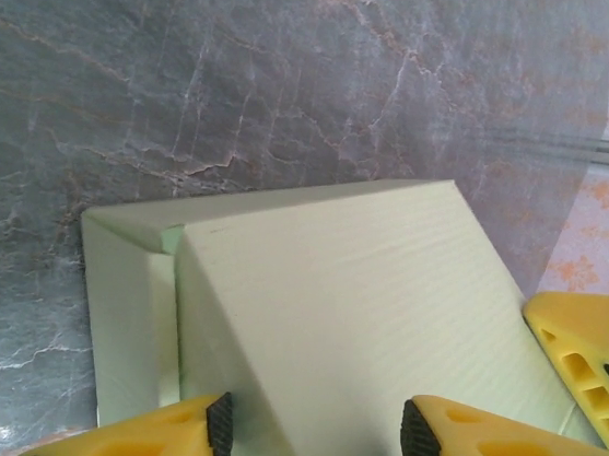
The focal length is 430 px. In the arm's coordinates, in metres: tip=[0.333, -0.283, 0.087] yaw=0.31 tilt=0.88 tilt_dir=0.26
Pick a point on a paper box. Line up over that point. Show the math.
Paper box: pixel (329, 322)
Going straight down, the gripper lands at: (318, 415)
Gap right in the picture ~ 0.018 m
Gap up in the picture ~ 0.010 m
Picture right, in the arm's axes = (cos(yaw), sin(yaw)) = (cos(0.31), sin(0.31)) = (0.952, 0.305)
Picture up, in the arm's axes = (-sin(yaw), cos(yaw)) = (-0.305, 0.952)
Move = gap right * picture right + gap up * picture up = 0.018 * (0.952, 0.305) + 0.010 * (-0.305, 0.952) = (0.014, 0.015) m
Goal = tip + move = (0.333, -0.283) + (0.014, 0.015) = (0.347, -0.268) m
Distance to move = sqrt(0.014**2 + 0.015**2) = 0.021 m
Lined up before moving (within 0.02 m)? 0.021 >= 0.02, so no
